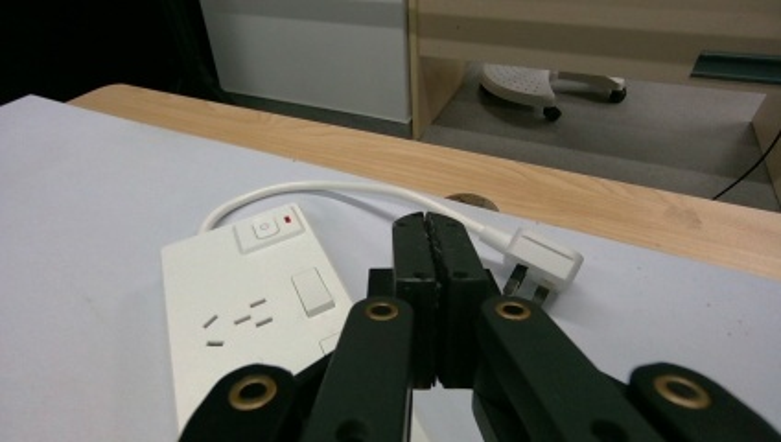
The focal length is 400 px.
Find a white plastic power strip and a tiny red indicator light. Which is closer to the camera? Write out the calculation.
White plastic power strip: pixel (249, 304), depth ≈ 19.8 cm
Tiny red indicator light: pixel (288, 220), depth ≈ 24.2 cm
Compare the depths: 19.8 < 24.2
Closer: white plastic power strip
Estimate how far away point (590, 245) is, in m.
0.25
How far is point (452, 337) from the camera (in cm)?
7.8
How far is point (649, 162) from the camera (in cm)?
138.2
